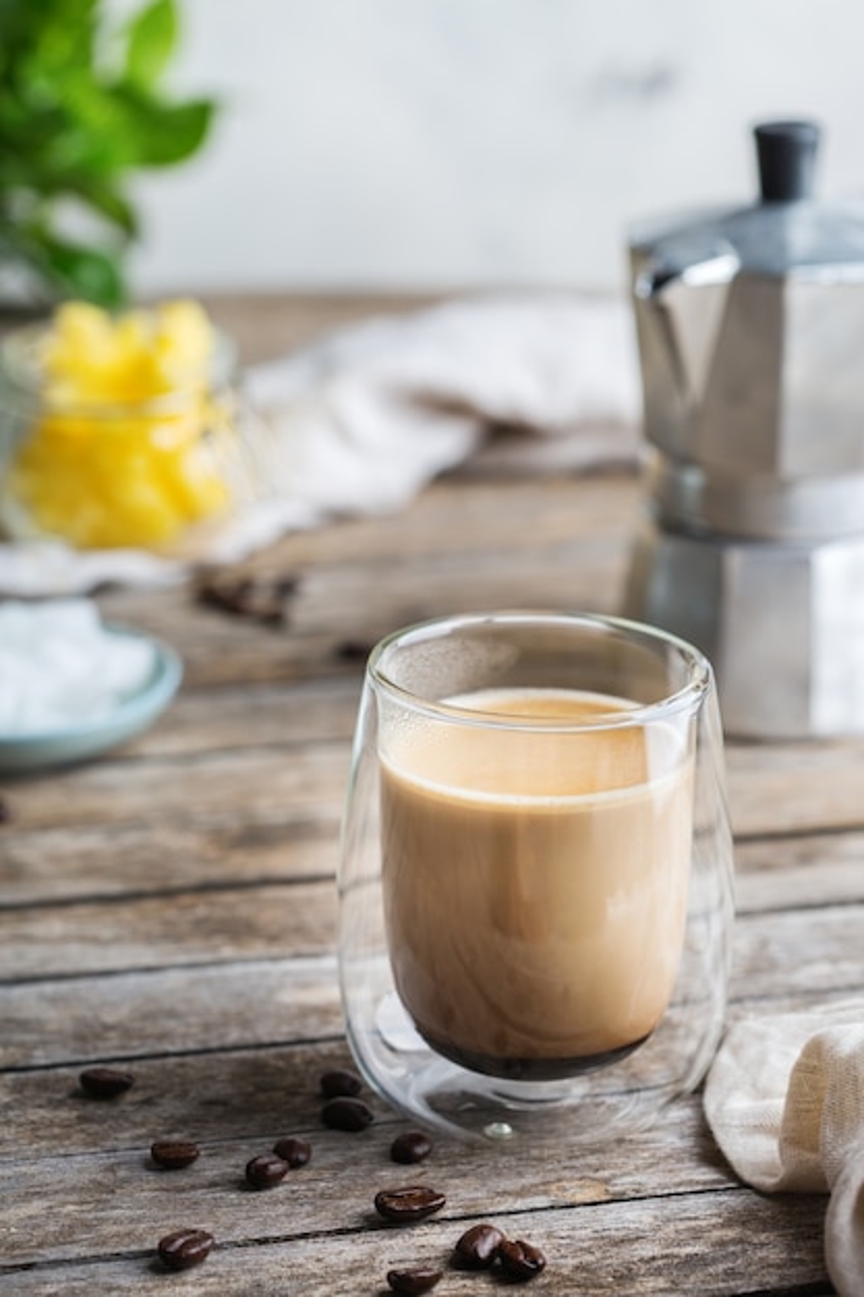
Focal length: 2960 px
A string stretched from the double-walled glass cup at column 535, row 873 to the black knob on moka pot at column 786, row 160 would measure 0.266 m.
Between the green plant leaf at column 162, row 127 and the double-walled glass cup at column 535, row 873, the object deeper in the scene is the green plant leaf.
The z-distance from the camera to the spot at pixel column 827, row 245 is 0.786 m.
